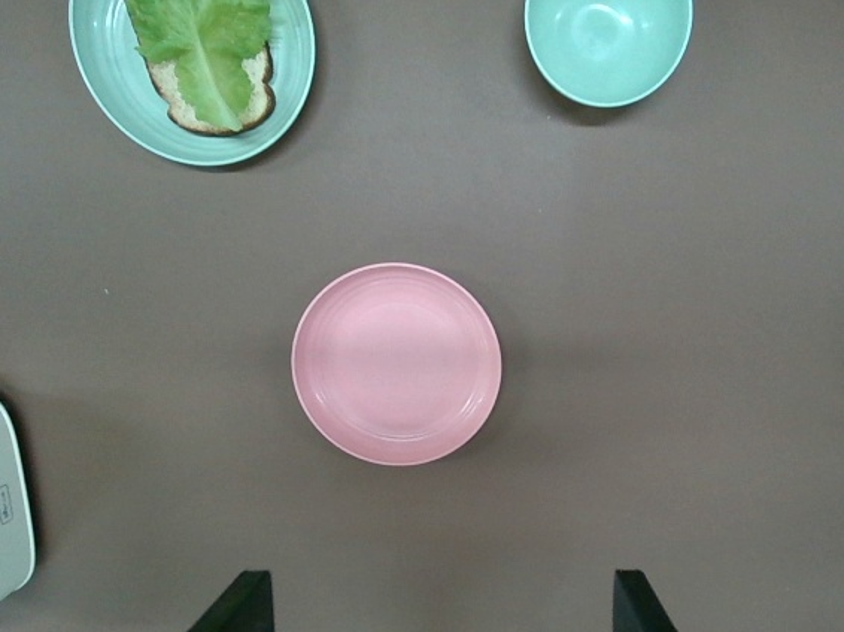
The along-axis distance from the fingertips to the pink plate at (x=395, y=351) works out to 40.8 cm.
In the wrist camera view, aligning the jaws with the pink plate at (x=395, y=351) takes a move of 7.5 cm to the left and 4.0 cm up.
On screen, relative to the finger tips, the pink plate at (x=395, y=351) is higher.
